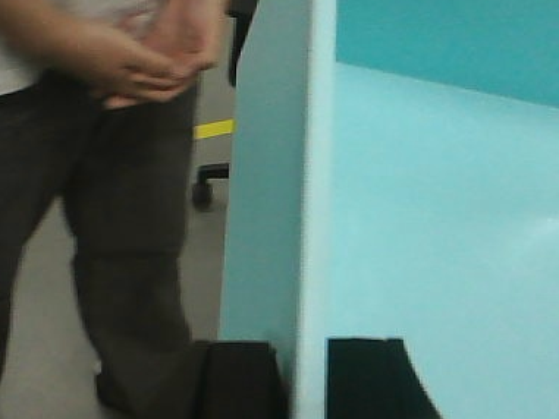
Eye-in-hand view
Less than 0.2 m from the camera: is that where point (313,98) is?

yes

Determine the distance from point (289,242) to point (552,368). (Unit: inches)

roughly 6 in

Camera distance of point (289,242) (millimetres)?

roughly 120 mm

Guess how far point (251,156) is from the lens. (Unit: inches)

roughly 7 in

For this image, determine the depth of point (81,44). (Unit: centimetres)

roughly 65 cm

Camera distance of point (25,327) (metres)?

roughly 1.46 m

